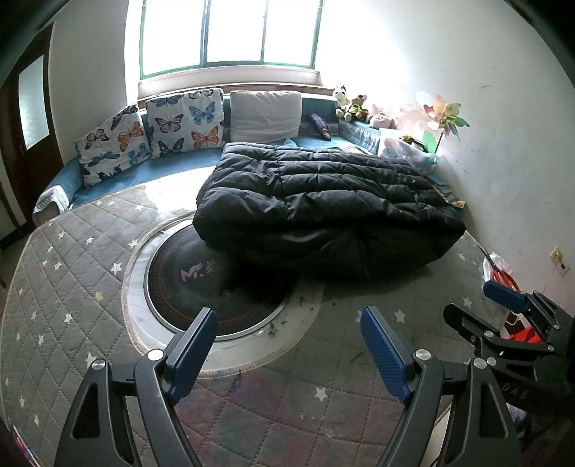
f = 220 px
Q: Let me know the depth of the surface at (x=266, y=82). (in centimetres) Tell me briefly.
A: In this image, the depth of the surface at (x=266, y=82) is roughly 193.8 cm.
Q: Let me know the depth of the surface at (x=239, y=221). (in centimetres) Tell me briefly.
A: In this image, the depth of the surface at (x=239, y=221) is roughly 22.9 cm.
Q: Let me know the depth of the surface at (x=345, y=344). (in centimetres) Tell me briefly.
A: In this image, the depth of the surface at (x=345, y=344) is roughly 23.4 cm.
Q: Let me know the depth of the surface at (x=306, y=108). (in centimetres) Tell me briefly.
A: In this image, the depth of the surface at (x=306, y=108) is roughly 172.6 cm.
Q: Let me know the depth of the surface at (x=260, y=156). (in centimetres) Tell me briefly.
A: In this image, the depth of the surface at (x=260, y=156) is roughly 31.4 cm.
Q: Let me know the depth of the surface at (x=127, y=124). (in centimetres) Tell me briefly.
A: In this image, the depth of the surface at (x=127, y=124) is roughly 113.4 cm.
